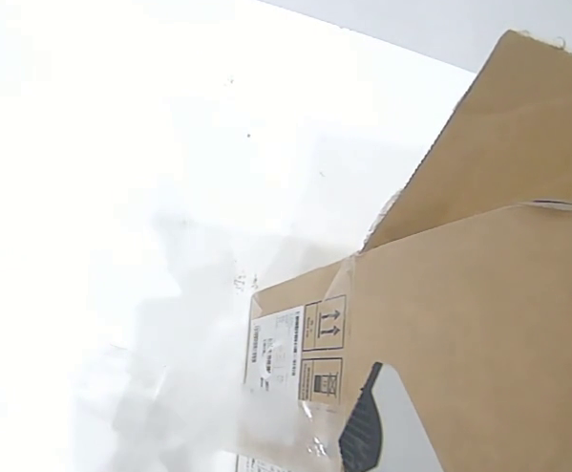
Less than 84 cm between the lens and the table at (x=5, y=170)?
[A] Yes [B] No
A

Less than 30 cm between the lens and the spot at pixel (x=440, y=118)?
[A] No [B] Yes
A

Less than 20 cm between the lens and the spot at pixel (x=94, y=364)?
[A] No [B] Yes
A

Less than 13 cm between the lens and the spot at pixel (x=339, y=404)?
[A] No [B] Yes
A

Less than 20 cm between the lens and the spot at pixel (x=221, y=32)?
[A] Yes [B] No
B

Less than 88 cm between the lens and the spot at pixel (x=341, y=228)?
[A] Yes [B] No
A

